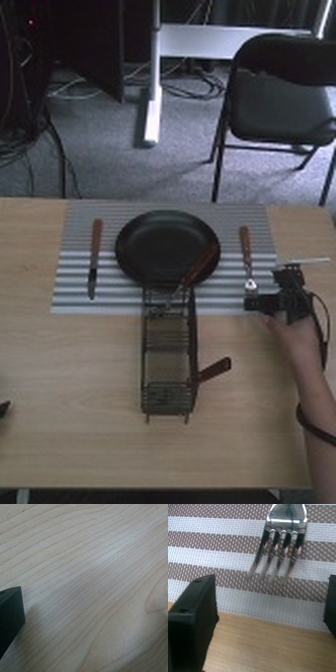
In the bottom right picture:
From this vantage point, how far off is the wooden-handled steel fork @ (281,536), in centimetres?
12.6 cm
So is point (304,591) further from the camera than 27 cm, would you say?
Nope
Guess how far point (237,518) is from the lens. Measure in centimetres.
14.1 cm
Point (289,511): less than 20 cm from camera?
Yep
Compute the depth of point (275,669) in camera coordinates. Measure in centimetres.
11.5 cm
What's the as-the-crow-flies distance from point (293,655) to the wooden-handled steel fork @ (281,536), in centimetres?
6.5 cm
